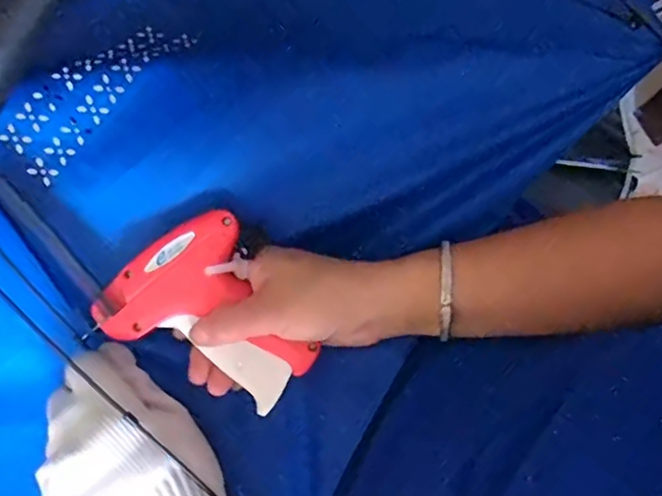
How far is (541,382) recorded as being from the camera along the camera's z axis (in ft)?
1.130

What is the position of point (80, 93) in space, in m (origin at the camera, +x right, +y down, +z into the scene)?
(-0.152, -0.094, 0.346)

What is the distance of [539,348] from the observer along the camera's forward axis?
34.5 centimetres

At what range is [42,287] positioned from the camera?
33.6 centimetres

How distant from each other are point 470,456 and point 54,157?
0.316 metres

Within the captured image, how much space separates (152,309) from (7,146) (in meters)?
0.128

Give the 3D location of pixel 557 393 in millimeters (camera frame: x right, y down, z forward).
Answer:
(139, 89, 340)

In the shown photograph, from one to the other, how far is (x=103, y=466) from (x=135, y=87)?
22.0 cm

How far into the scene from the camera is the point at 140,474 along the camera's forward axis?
0.984 feet

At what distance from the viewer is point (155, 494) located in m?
0.301

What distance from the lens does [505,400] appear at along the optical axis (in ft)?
1.151

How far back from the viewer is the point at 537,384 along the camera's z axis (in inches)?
13.60

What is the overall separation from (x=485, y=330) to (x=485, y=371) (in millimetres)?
34

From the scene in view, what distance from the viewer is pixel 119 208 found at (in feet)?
1.165

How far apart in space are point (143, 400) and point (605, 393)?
27.2 centimetres

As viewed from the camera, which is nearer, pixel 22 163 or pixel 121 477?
pixel 121 477

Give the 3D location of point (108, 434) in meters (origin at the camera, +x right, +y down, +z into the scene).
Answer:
(-0.116, 0.097, 0.297)

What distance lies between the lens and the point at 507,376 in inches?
13.86

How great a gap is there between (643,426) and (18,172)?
1.299 ft

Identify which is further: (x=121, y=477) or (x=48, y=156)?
(x=48, y=156)
